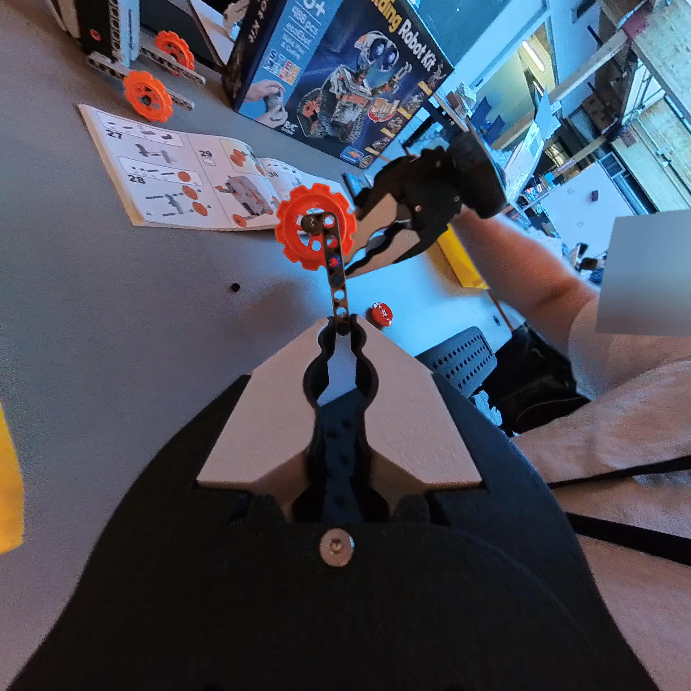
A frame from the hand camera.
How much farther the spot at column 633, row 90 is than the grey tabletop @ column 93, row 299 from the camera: 4.769 m.
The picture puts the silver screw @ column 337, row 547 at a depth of 0.053 m.
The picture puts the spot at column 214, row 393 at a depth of 0.226 m.
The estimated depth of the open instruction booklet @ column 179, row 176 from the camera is 0.291 m.
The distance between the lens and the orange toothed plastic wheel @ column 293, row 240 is 0.135 m.
